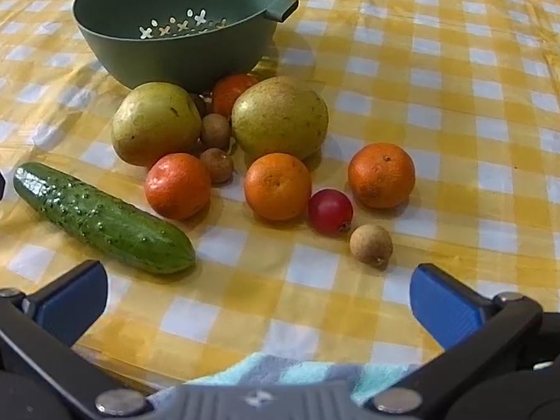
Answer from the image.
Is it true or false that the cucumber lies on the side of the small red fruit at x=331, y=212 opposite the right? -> true
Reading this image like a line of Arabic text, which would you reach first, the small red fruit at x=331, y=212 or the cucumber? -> the small red fruit
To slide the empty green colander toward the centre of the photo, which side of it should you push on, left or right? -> left
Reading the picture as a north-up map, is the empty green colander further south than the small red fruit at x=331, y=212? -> no
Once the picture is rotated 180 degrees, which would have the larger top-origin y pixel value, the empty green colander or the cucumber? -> the empty green colander
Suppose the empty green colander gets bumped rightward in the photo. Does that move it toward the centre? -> yes
